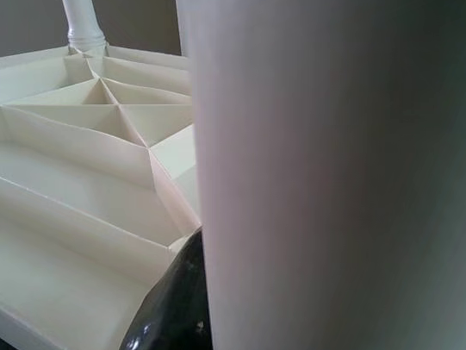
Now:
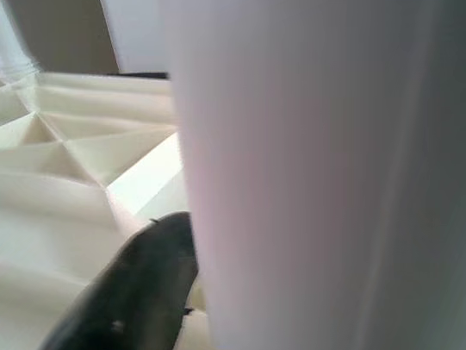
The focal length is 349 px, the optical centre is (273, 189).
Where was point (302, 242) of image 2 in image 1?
[316, 158]
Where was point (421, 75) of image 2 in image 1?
out of view
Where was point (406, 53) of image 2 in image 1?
out of view
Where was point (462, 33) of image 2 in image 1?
out of view
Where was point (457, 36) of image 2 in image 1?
out of view
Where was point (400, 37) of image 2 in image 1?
out of view
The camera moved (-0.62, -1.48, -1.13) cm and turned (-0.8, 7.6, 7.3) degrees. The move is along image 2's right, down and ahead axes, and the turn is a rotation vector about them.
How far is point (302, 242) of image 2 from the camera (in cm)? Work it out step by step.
In image 1: (316, 158)
Lens distortion: small
Without the rotation = (316, 158) rotated by (0.8, -7.6, -7.3) degrees = (265, 151)
Parallax in y = 151 - 242 = -91 px
Pixels from centre = 151 - 189 = -38 px
Depth = (focal length * move down - pixels from centre * move ahead) / parallax = (349 * (-1.48) - (-38) * (-1.13)) / (-91) = (-516.52 - 42.94) / (-91) = -559.46 / (-91) = 6.1 cm
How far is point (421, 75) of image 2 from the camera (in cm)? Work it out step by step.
In image 1: out of view, so can't triangulate
Depth by eye ≈ 4.7 cm
